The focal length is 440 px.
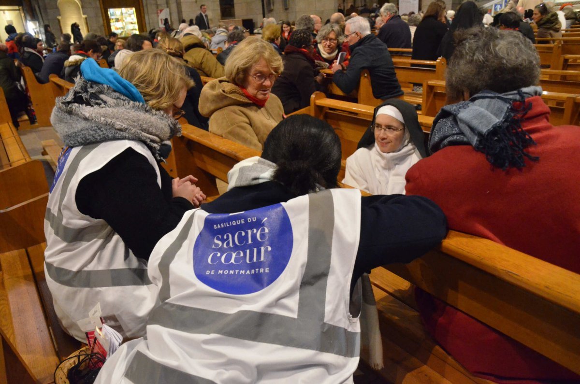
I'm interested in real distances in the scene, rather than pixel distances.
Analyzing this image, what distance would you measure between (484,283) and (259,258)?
68 centimetres

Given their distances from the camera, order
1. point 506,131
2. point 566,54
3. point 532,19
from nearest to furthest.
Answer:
point 506,131 < point 566,54 < point 532,19

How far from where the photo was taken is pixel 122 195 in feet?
4.87

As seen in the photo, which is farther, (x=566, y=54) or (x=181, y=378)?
(x=566, y=54)

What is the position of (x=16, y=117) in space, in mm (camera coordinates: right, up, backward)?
(-4623, 1267, -7406)

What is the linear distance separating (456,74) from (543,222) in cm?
60

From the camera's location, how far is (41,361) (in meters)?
1.77

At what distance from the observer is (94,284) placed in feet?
5.23

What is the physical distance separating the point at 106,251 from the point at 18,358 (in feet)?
1.42

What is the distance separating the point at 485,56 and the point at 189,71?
10.5ft

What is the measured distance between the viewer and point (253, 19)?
19.4 meters

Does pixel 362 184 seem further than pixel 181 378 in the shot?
Yes

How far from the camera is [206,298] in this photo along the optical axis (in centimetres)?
113

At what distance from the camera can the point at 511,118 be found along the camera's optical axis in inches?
51.2

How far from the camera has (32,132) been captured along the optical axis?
7.33 meters

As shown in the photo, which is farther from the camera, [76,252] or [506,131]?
[76,252]

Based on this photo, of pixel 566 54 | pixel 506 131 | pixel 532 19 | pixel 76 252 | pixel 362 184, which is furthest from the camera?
pixel 532 19

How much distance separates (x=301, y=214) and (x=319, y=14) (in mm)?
18517

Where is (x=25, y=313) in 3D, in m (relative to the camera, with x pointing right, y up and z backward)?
(-1.21, -0.56, -2.01)

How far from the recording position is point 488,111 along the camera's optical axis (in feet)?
4.45

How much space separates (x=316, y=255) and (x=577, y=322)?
0.69 meters

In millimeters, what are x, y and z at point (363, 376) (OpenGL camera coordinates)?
(257, -649, -1536)

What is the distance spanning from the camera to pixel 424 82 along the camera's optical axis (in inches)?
164
